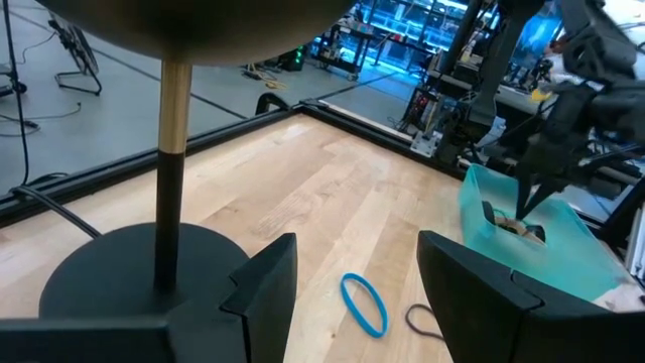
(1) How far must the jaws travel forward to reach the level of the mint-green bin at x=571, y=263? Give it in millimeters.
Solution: 253 millimeters
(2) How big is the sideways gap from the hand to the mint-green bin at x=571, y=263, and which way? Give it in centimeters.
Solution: 30.0 centimeters right
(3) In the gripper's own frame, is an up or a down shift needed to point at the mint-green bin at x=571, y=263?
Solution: down
